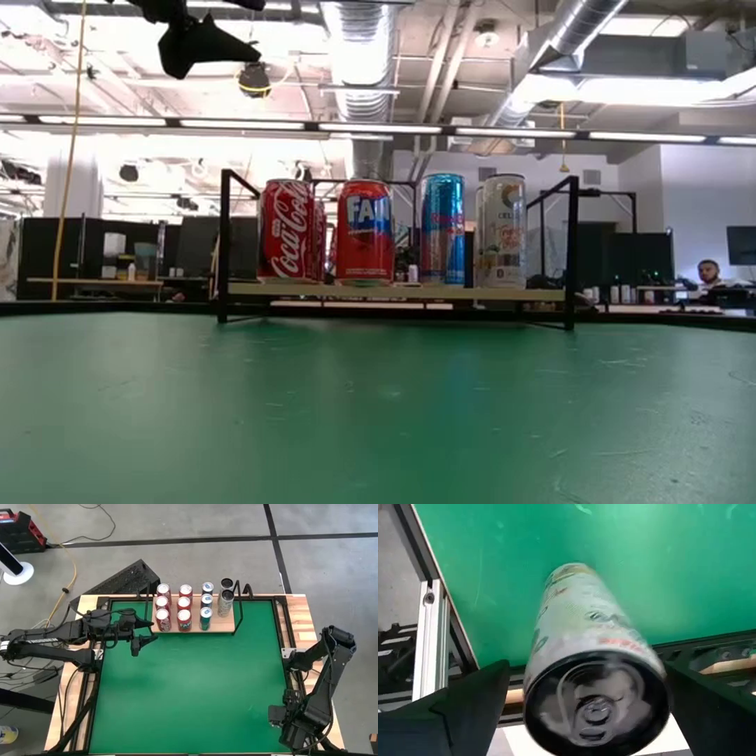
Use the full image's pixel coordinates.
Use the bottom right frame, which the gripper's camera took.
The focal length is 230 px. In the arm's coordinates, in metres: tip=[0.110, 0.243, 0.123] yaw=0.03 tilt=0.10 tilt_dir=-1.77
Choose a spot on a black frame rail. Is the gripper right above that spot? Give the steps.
Black frame rail: at (417, 542)
Going straight down, the gripper lands at: (586, 669)
Error right in the picture ~ -0.140 m
Error up in the picture ~ 0.048 m
Picture right, in the arm's axes = (cos(yaw), sin(yaw)) = (cos(0.03), sin(0.03)) = (1.000, 0.030)
Picture up, in the arm's axes = (-sin(yaw), cos(yaw)) = (-0.030, 1.000)
Move = error right * picture right + error up * picture up = -0.140 * (1.000, 0.030) + 0.048 * (-0.030, 1.000) = (-0.141, 0.044) m
New position = tip + move = (0.110, 0.243) + (-0.141, 0.044) = (-0.031, 0.287) m
Distance to move = sqrt((-0.141)**2 + 0.044**2) = 0.148 m
Lined up (within 0.02 m)? 0.148 >= 0.02, so no
